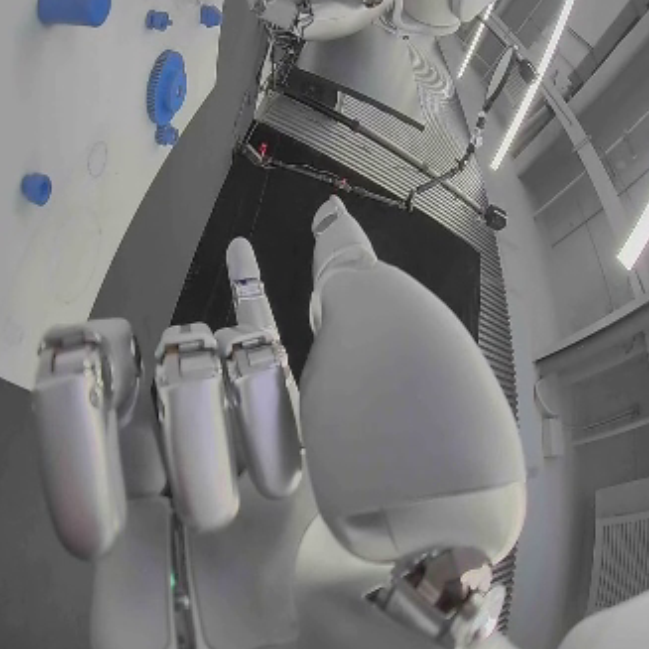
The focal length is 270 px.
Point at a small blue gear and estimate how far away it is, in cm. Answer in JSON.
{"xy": [169, 78], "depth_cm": 19.8}
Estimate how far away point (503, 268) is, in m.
1.854
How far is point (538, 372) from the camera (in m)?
1.637
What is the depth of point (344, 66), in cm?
63.5
